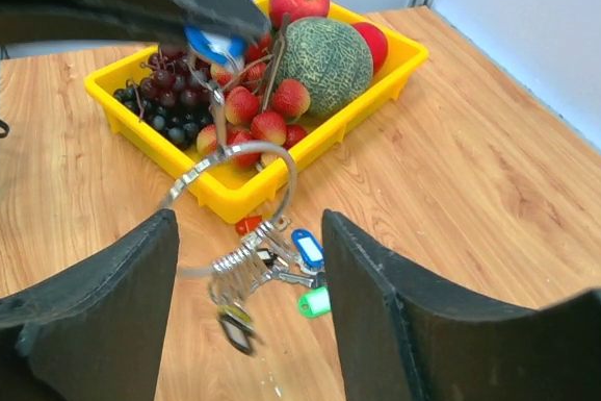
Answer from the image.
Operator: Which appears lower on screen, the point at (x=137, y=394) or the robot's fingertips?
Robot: the point at (x=137, y=394)
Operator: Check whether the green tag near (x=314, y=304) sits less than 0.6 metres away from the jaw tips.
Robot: yes
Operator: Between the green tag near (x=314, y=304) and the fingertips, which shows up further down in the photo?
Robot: the green tag near (x=314, y=304)
